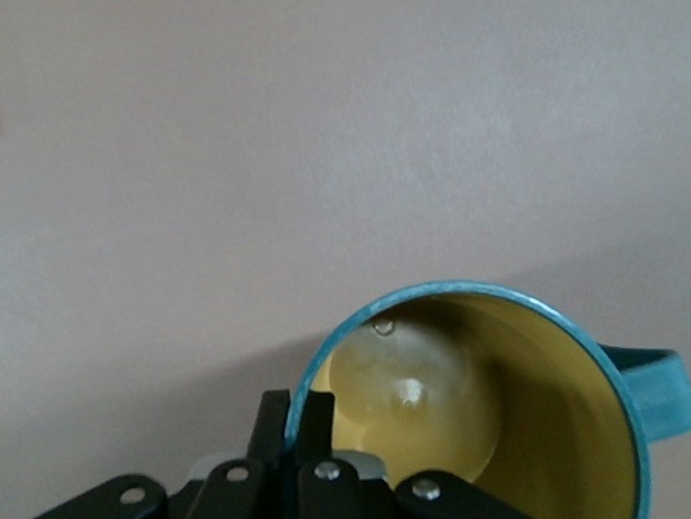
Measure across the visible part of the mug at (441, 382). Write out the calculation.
Physical size ~ 8.3 cm
Edges: (328, 339), (649, 461)
Size in the image = sqrt((649 - 328)**2 + (461 - 339)**2) = 343 px
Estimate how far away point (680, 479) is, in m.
0.31
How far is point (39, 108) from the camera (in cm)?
31.1
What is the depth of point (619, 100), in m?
0.32
